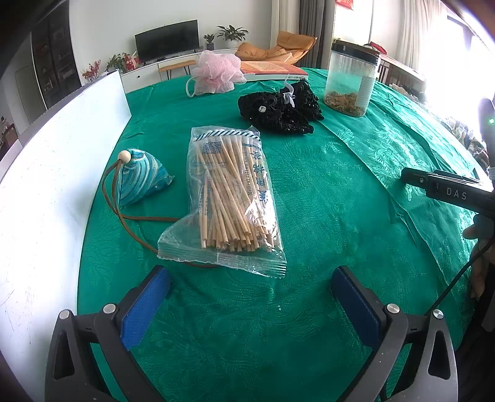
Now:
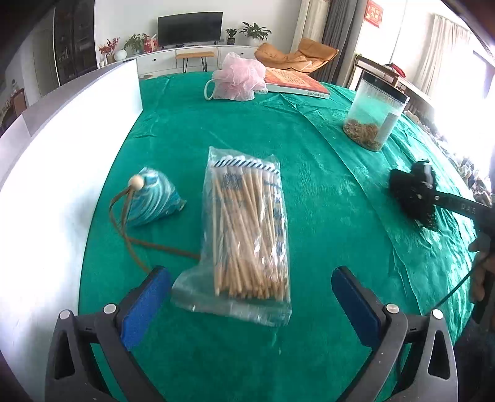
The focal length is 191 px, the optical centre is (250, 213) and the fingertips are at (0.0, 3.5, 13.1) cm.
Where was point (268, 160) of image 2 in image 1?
[248, 129]
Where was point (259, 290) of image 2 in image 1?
[246, 239]
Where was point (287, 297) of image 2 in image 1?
[278, 245]
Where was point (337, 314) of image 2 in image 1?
[338, 261]
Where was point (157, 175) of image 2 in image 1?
[143, 152]
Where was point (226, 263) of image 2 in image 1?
[212, 218]
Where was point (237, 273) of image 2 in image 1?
[222, 225]
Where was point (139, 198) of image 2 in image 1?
[128, 172]
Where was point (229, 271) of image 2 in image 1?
[215, 225]
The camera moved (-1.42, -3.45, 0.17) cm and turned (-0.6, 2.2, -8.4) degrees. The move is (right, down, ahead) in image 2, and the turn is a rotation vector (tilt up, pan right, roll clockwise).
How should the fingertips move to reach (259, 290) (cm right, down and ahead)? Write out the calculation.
Same point in image 1: (246, 239)
Lens distortion: too large to triangulate
Estimated depth ≈ 11.1 cm
Right of the camera ≈ 0.5 cm
Down from the camera ≈ 4.8 cm
From the fingertips = (right, down, depth) - fingertips = (0.5, 4.8, 11.1) - (0.0, 3.5, 13.1) = (0.5, 1.3, -2.0) cm
Between the fingers? yes
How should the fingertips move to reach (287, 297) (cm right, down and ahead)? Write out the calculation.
Same point in image 1: (278, 245)
Lens distortion: too large to triangulate
Estimated depth ≈ 11.7 cm
Right of the camera ≈ 2.5 cm
Down from the camera ≈ 5.7 cm
From the fingertips = (right, down, depth) - fingertips = (2.5, 5.7, 11.7) - (0.0, 3.5, 13.1) = (2.5, 2.2, -1.4) cm
Between the fingers? maybe
